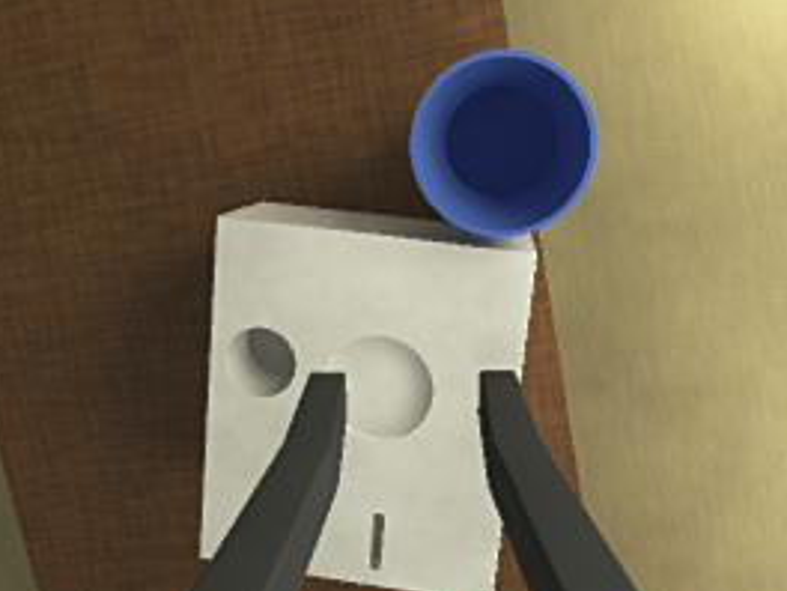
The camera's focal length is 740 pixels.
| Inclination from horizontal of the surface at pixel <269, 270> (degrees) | 0 |
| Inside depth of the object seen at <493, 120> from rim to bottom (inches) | 3 |
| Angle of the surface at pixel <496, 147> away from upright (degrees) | 90 |
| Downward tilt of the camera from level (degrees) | 75 |
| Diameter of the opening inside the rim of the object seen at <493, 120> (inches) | 3 |
